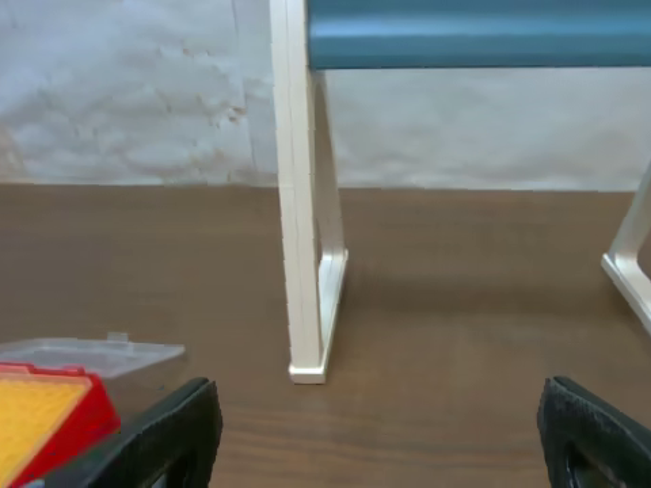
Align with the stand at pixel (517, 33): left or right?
right

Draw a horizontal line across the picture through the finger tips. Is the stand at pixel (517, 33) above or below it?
above

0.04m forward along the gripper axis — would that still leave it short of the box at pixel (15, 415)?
yep

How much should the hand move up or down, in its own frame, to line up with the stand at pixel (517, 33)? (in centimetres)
up by 6.3cm

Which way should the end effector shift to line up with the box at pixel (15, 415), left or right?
left

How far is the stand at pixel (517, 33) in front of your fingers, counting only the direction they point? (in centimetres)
19.8cm

